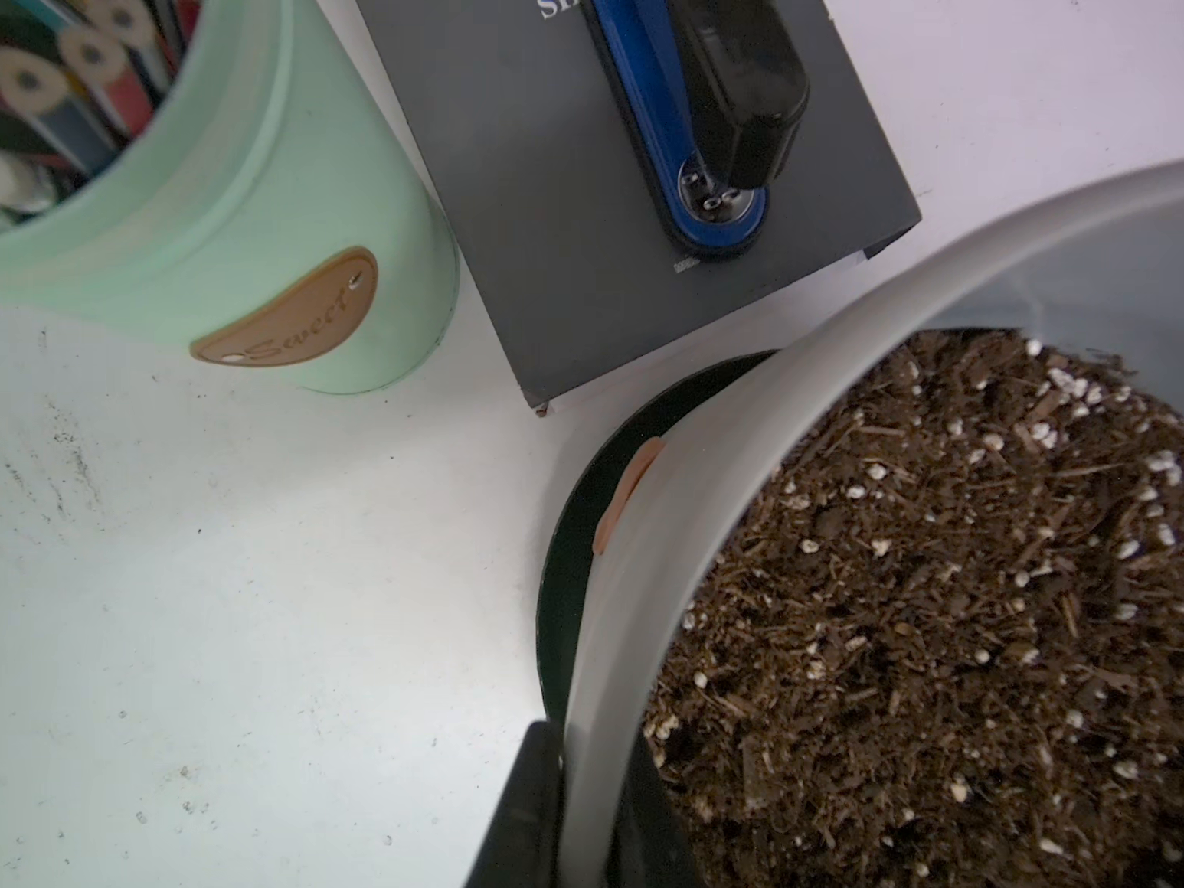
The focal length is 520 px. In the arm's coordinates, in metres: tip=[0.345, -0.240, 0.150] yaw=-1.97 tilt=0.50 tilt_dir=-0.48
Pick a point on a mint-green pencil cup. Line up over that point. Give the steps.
Mint-green pencil cup: at (256, 243)
Spot straight below the gripper: (587, 746)
Gap right in the image ≈ -0.074 m
Gap up in the image ≈ 0.097 m
Image right, in the arm's axes = (cos(yaw), sin(yaw)) = (cos(-1.97), sin(-1.97)) = (-0.389, -0.921)
Image up, in the arm's axes = (-sin(yaw), cos(yaw)) = (0.921, -0.389)
Move = gap right × image right + gap up × image up = -0.074 × (-0.389, -0.921) + 0.097 × (0.921, -0.389) = (0.118, 0.030) m
Target = tip + move = (0.345, -0.240) + (0.118, 0.030) = (0.463, -0.210) m
Distance to move = √(0.118² + 0.030²) = 0.122 m
Lined up already (within 0.02 m)? 0.122 ≥ 0.02, so no
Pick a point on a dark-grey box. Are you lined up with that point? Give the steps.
Dark-grey box: at (593, 292)
Spot straight below the gripper: (587, 746)
Gap right in the image ≈ 0.008 m
Gap up in the image ≈ 0.113 m
Image right, in the arm's axes = (cos(yaw), sin(yaw)) = (cos(-1.97), sin(-1.97)) = (-0.389, -0.921)
Image up, in the arm's axes = (-sin(yaw), cos(yaw)) = (0.921, -0.389)
Move = gap right × image right + gap up × image up = 0.008 × (-0.389, -0.921) + 0.113 × (0.921, -0.389) = (0.101, -0.051) m
Target = tip + move = (0.345, -0.240) + (0.101, -0.051) = (0.446, -0.291) m
Distance to move = √(0.101² + (-0.051)²) = 0.113 m
Lined up (within 0.02 m)? 0.113 ≥ 0.02, so no
